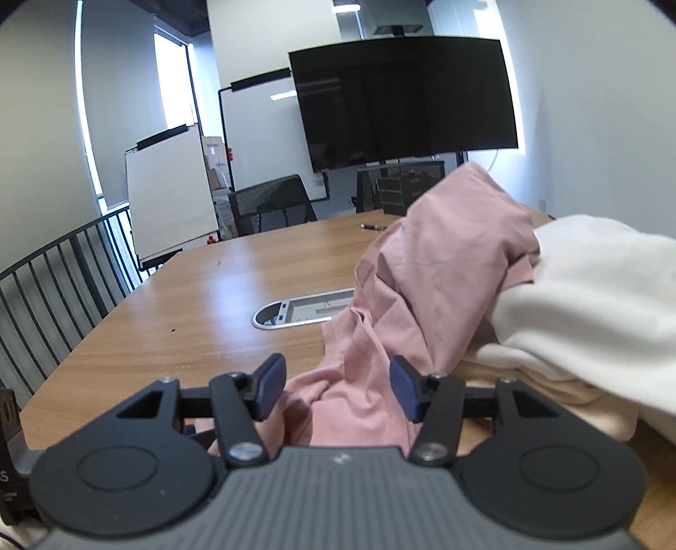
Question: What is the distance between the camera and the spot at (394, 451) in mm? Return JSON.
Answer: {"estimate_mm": 57}

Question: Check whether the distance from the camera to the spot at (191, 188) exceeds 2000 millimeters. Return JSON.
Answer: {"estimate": false}

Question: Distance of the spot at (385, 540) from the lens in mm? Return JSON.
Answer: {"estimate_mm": 36}

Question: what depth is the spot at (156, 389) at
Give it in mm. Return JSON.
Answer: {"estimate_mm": 81}

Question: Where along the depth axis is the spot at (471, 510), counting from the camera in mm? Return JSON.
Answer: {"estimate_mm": 40}

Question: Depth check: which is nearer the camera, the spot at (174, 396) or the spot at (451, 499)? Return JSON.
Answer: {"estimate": "spot at (451, 499)"}

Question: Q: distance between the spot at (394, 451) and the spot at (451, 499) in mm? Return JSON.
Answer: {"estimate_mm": 17}

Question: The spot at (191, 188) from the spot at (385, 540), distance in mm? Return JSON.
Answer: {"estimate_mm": 1572}

